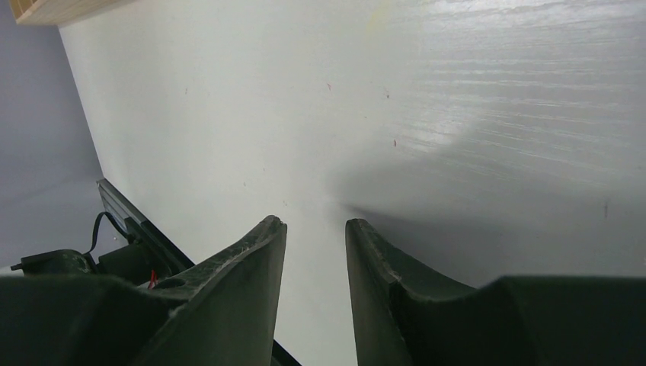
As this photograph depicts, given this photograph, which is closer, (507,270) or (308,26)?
(507,270)

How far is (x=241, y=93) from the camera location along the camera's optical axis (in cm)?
19.9

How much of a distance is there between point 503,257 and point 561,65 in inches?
2.46

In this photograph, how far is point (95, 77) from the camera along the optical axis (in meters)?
0.447

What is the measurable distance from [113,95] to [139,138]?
0.265 feet

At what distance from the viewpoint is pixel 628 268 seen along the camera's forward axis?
88mm

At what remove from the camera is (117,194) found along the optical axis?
574mm

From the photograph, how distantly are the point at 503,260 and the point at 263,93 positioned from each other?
14.1 centimetres

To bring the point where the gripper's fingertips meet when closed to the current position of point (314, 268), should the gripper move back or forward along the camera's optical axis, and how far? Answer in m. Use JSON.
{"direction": "forward", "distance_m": 0.049}

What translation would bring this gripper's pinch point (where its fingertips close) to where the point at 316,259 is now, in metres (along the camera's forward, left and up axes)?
(0.044, 0.000, -0.028)

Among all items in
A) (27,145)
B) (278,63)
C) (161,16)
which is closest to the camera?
(278,63)

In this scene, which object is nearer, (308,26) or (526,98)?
(526,98)

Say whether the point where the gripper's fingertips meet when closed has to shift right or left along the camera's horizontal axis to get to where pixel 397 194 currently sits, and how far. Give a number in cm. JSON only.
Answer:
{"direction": "right", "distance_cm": 3.4}

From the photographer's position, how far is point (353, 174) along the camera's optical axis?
0.499ft

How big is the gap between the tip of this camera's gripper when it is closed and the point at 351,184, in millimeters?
25

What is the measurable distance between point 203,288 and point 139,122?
356mm

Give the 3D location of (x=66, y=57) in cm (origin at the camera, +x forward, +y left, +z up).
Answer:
(58.4, 45.7, 22.3)

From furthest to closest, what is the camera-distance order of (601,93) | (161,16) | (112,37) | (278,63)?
(112,37) → (161,16) → (278,63) → (601,93)

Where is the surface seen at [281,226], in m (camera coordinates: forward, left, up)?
(0.137, 0.016, -0.019)

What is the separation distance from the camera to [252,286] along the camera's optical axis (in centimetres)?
8.5

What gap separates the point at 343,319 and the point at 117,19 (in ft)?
1.125

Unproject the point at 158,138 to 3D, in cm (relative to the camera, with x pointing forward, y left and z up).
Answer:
(33.3, 16.5, 4.4)

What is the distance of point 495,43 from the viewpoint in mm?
96

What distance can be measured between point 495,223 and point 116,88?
1.421 ft

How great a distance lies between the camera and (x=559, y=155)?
3.63 inches

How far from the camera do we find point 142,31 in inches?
11.06

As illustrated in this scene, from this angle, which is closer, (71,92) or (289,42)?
(289,42)
